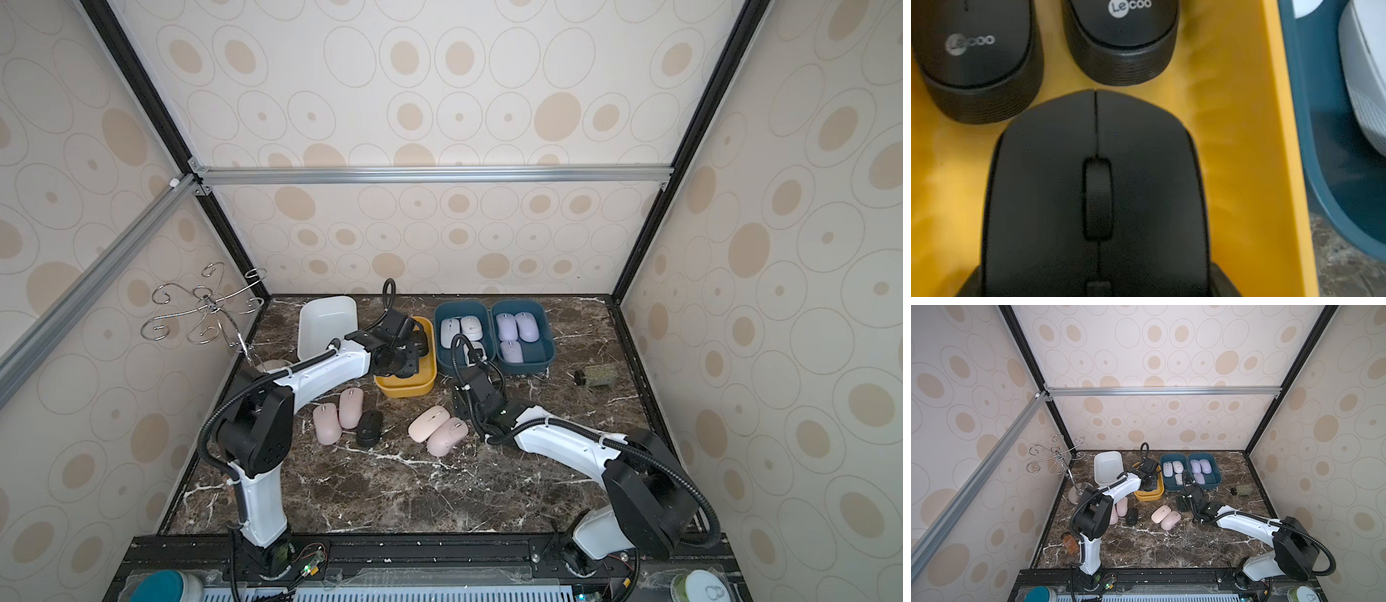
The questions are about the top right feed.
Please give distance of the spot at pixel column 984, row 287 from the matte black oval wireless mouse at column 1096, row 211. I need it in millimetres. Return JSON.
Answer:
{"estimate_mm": 30}
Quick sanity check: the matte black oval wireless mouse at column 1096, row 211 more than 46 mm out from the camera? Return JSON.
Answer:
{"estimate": true}
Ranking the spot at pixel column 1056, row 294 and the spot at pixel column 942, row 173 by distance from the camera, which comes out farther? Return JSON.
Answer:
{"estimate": "spot at pixel column 942, row 173"}
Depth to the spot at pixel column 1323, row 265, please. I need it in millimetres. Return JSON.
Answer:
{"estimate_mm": 215}
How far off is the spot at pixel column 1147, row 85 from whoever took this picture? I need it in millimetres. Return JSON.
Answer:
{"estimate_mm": 170}
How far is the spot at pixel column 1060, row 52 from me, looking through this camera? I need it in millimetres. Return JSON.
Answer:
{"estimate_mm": 160}
